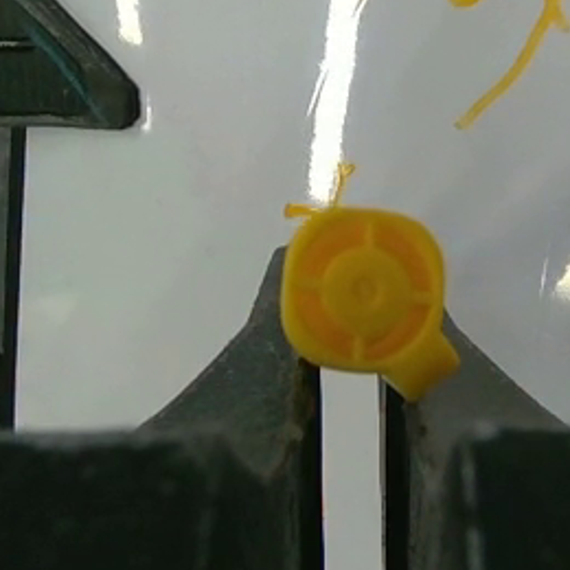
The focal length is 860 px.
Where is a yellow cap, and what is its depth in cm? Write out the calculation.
Position in the image: (362, 292)
Endpoints: (280, 294), (444, 308)
Apparent size = √((444 - 280)² + (308 - 294)²) = 165 px
Actual size ≈ 1.5 cm
Distance = focal length × actual size / apparent size = 860 × 1.5 / 165 = 7.8 cm
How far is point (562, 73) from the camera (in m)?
0.187
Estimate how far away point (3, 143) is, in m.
0.456
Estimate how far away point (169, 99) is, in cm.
23.7
